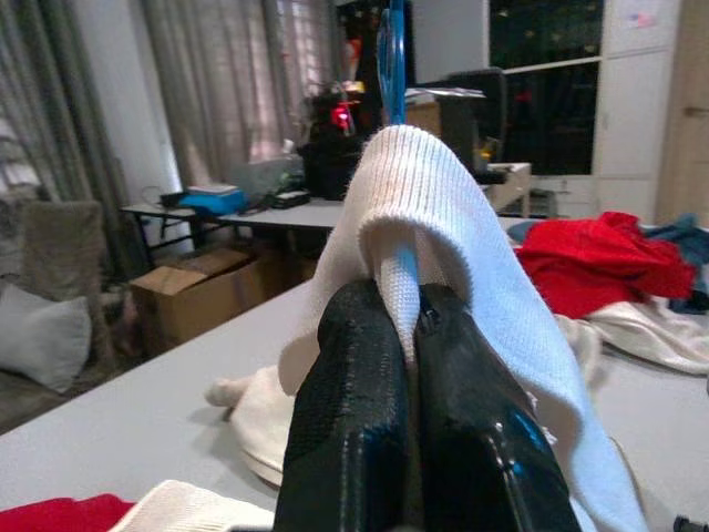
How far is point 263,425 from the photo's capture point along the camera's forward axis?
0.46 m

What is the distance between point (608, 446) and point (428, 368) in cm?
8.1

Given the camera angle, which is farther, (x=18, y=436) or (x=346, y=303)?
(x=18, y=436)

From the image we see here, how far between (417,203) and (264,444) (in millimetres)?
426

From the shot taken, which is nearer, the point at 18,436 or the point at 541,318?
the point at 541,318

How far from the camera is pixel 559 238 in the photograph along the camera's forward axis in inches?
27.31

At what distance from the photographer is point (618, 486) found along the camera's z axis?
0.377 feet

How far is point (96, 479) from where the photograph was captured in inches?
18.13

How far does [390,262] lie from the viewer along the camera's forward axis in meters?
0.08

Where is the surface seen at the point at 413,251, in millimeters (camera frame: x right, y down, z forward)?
(9, -3, 79)

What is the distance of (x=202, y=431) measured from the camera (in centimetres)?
51.8

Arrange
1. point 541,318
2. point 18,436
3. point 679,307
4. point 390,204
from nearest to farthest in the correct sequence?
point 390,204
point 541,318
point 18,436
point 679,307

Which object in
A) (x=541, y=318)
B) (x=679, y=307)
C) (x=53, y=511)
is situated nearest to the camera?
(x=541, y=318)

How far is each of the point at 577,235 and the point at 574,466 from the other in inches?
25.94

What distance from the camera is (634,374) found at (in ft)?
1.79

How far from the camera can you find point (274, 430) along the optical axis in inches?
17.90

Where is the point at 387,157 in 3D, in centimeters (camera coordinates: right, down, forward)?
(0.5, -2.1, 8.5)

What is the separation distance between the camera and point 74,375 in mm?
1159

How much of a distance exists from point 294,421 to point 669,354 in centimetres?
62.5

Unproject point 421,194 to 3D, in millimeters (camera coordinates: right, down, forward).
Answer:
(11, -13, 79)

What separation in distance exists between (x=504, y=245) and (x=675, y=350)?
58.6 centimetres

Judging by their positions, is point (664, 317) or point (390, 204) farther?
point (664, 317)

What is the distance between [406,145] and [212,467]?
0.47 m
